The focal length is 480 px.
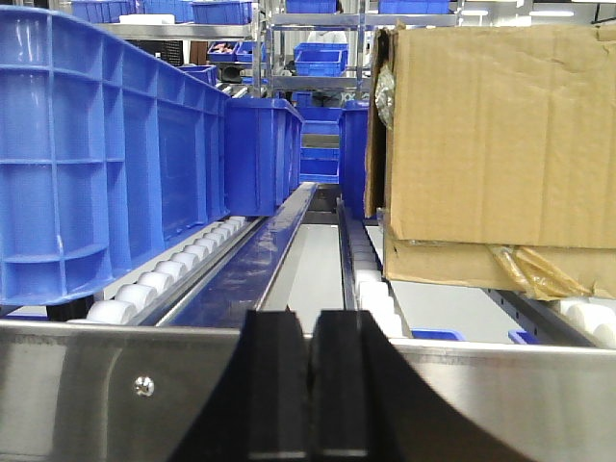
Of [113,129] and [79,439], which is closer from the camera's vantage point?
[79,439]

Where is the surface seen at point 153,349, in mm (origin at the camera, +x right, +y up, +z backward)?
(-65, -59, -207)

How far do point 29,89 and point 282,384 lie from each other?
0.798ft

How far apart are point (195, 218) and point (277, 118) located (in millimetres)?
252

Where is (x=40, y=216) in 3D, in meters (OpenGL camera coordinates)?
(-0.148, -0.001, -0.268)

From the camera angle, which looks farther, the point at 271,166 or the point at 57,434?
the point at 271,166

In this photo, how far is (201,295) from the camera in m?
0.297

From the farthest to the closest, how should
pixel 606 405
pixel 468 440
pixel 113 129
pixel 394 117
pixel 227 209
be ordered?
pixel 227 209 → pixel 394 117 → pixel 113 129 → pixel 606 405 → pixel 468 440

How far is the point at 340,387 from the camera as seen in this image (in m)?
0.085

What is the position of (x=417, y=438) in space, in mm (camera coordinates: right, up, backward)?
(16, -32, -67)

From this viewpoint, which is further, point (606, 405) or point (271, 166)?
point (271, 166)

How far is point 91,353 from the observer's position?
207 millimetres

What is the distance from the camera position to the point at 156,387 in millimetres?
207

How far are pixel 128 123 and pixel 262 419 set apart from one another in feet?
1.020

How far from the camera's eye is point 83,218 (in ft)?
0.965

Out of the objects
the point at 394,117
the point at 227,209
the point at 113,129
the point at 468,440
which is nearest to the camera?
the point at 468,440

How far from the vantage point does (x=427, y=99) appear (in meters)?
0.351

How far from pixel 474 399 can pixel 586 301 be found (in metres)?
0.205

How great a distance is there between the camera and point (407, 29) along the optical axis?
34.8 cm

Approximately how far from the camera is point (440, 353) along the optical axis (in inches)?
8.07

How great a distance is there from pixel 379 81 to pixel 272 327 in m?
0.303

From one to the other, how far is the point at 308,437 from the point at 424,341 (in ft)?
0.546

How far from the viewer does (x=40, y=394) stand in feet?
0.680
